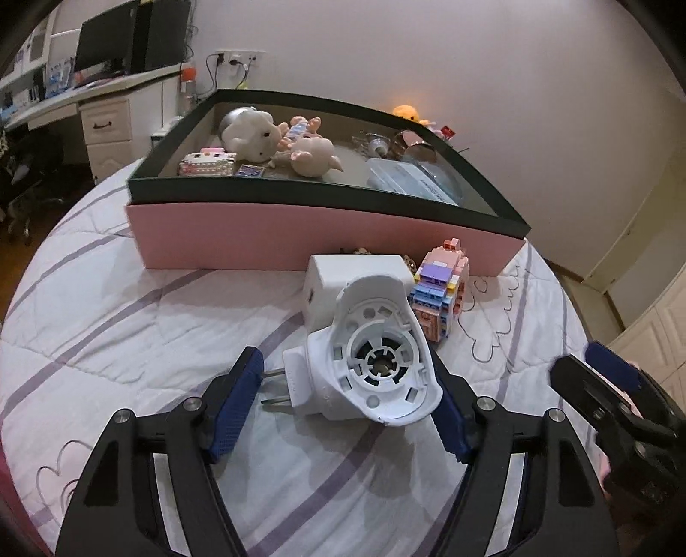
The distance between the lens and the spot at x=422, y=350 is 92 millimetres.
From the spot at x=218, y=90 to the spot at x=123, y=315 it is 269 millimetres.
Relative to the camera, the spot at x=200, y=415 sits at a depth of 65 millimetres.
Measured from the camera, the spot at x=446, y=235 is 157 millimetres away.
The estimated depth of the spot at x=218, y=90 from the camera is 223 millimetres.
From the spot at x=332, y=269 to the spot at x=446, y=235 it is 87 millimetres.
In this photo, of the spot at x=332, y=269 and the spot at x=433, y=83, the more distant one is the spot at x=433, y=83.
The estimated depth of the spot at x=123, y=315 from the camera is 104 millimetres.
